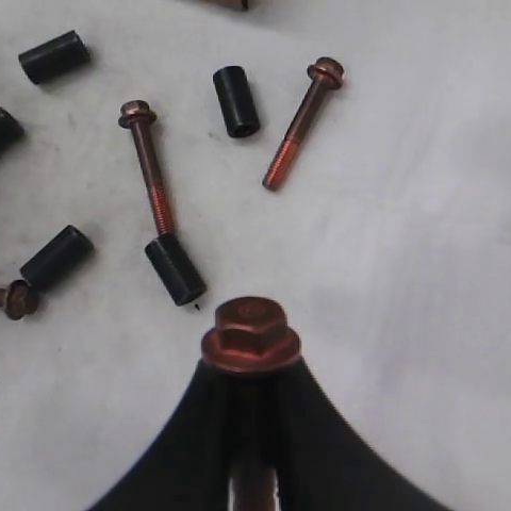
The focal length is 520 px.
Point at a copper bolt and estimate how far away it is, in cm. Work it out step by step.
Location: (138, 116)
Opposite edges: (131, 101), (174, 222)
Size in the image = √((174 − 131)² + (222 − 101)²) = 128 px
Actual size ≈ 6.8 cm
Distance from the camera = focal length × actual size ÷ size in the image = 520 × 6.8 ÷ 128 = 27.6 cm
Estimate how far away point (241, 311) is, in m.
0.104
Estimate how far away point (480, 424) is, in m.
0.249
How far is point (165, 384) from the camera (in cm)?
26.5
